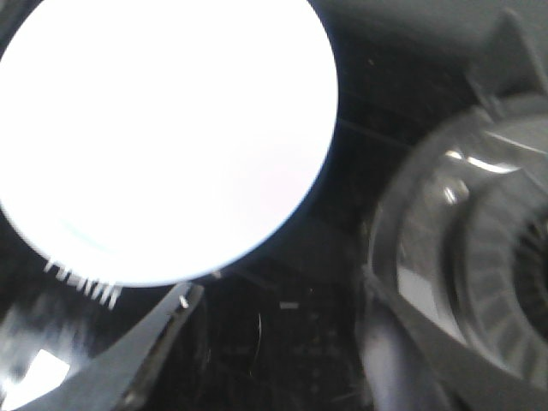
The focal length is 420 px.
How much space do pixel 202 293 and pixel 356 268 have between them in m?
0.11

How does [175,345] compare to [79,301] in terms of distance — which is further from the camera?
[79,301]

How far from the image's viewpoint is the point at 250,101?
0.764 feet

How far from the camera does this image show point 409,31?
0.23 meters

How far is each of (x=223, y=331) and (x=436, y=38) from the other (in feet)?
0.63

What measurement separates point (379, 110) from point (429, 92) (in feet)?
0.09

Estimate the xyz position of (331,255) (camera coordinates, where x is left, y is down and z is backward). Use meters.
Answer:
(-0.030, 0.030, -0.210)

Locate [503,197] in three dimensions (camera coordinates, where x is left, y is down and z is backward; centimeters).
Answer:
(-9.9, 0.1, -18.1)

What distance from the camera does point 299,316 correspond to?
205mm

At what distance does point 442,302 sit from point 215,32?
0.611 ft

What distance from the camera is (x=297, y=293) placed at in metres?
0.21

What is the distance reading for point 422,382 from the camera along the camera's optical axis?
0.07m

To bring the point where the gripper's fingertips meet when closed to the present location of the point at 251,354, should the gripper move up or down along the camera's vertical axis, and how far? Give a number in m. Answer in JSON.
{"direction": "down", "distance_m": 0.044}

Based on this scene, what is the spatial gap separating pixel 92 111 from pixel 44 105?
2.9cm

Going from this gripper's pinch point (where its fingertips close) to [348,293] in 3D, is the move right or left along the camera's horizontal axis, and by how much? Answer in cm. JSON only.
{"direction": "right", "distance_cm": 3.5}

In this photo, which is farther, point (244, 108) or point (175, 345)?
point (244, 108)

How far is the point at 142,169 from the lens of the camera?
23.0 cm

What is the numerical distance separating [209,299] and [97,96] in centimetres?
13.3

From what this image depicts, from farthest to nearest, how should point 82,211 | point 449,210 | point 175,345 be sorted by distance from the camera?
point 82,211 > point 449,210 > point 175,345

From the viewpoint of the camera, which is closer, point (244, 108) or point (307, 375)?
point (307, 375)

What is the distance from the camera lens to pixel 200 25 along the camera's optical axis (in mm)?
245

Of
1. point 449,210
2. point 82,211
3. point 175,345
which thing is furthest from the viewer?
point 82,211

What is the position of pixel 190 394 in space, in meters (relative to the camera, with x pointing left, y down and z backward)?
(0.019, 0.048, -0.102)

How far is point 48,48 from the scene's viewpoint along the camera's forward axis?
0.792ft

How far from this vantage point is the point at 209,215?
0.22 metres

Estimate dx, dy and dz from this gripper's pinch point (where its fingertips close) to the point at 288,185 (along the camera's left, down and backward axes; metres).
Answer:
(-0.005, -0.037, -0.087)

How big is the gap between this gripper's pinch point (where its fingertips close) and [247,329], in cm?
9.7
